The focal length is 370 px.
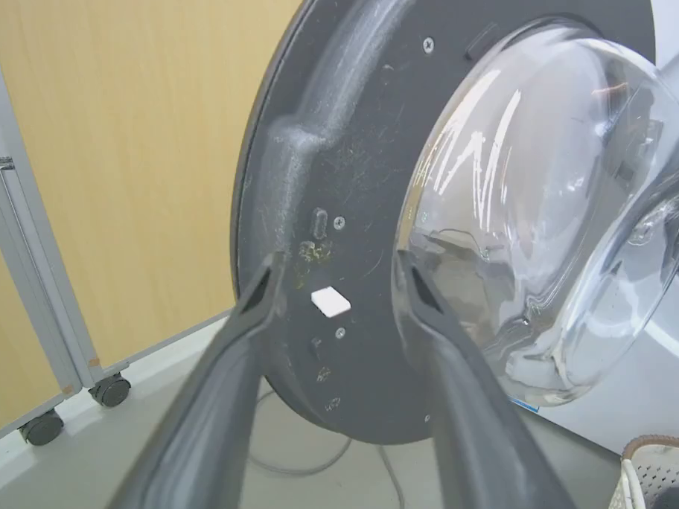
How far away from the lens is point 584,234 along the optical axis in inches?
9.05

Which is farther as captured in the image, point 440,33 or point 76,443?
point 76,443

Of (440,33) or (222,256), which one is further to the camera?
(222,256)

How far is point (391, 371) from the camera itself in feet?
0.93

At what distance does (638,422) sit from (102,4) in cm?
103.4

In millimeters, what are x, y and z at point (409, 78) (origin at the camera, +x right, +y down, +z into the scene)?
(38, -97, 196)

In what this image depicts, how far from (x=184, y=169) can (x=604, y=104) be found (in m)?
0.68

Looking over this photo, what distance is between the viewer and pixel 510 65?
214mm

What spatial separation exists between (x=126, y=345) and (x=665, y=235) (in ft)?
2.79

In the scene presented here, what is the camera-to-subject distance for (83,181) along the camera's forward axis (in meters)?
0.59

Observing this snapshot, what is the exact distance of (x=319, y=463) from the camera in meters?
0.63

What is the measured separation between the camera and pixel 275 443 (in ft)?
2.20

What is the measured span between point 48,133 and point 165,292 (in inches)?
13.90

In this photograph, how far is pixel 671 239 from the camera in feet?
0.90

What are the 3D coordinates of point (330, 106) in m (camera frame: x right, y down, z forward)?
(-0.005, -0.076, 0.186)

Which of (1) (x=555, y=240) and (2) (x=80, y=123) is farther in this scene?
(2) (x=80, y=123)

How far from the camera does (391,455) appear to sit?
2.092ft

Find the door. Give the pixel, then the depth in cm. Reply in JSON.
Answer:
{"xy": [338, 131], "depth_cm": 18.7}
